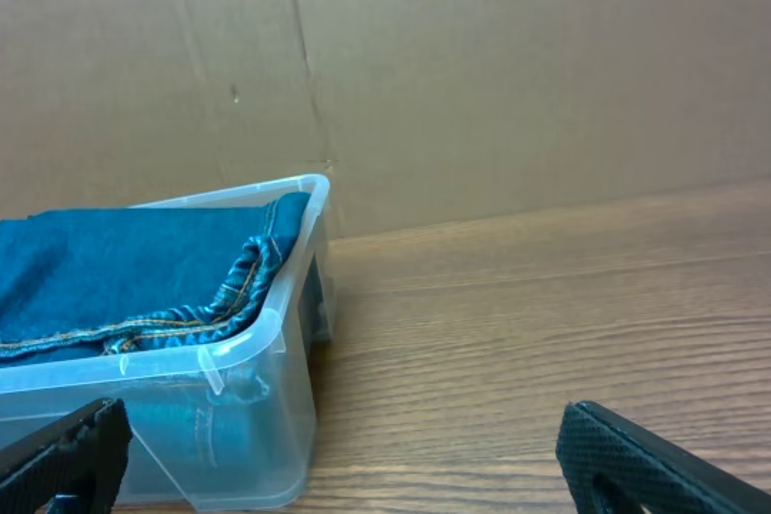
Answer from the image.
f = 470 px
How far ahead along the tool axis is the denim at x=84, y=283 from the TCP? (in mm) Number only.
240
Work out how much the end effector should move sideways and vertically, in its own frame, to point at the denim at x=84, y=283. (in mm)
left: 200, down: 96
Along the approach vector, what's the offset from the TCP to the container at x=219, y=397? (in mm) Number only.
114
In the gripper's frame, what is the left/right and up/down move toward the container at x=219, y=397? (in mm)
left: 64, down: 95
